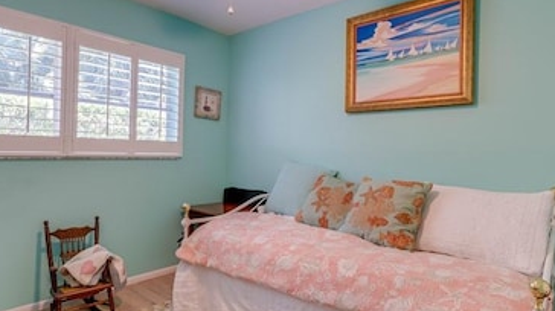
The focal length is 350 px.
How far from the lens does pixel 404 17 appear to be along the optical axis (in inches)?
97.3

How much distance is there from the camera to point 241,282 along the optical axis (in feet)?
6.97

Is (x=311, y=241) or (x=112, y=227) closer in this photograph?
(x=311, y=241)

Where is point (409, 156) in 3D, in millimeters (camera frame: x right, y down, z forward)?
(976, 4, 2517)

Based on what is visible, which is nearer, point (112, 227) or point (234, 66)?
point (112, 227)

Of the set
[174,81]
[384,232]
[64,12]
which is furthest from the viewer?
[174,81]

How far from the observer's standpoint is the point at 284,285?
1.82 metres

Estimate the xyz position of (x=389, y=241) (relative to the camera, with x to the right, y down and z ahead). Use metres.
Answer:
(0.64, 0.49, 1.96)

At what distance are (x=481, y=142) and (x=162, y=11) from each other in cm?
288

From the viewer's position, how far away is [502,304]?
1.28 meters

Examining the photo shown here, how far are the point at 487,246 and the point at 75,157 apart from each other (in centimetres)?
287

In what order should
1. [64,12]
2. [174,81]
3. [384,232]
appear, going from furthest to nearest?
[174,81]
[64,12]
[384,232]

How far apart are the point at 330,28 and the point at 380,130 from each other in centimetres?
101

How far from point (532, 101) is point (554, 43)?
13.4 inches

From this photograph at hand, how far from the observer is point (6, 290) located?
2.44m

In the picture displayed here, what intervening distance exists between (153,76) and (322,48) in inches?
61.4

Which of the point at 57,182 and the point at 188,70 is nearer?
the point at 57,182

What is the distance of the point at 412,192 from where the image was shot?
6.80 ft

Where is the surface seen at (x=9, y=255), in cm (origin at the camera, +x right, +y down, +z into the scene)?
(-184, 69, 245)

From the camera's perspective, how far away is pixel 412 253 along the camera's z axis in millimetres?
1861

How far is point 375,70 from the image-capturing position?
2637 mm

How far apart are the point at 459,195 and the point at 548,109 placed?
71cm

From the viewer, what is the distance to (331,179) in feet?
8.53
